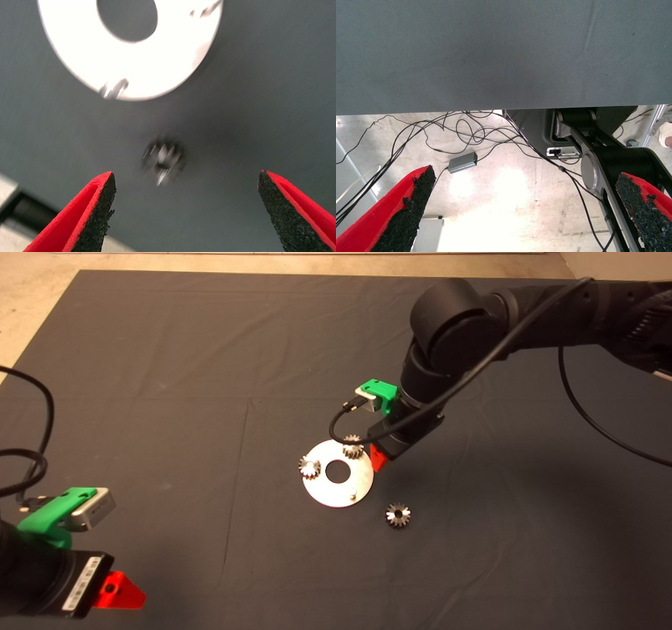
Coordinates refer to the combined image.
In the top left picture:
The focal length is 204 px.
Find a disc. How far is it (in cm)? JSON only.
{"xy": [68, 42], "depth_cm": 16.4}
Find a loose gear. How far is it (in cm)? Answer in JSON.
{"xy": [164, 158], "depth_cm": 18.8}
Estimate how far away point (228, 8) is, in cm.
14.8
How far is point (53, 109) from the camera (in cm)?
20.3
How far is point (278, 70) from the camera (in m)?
0.166
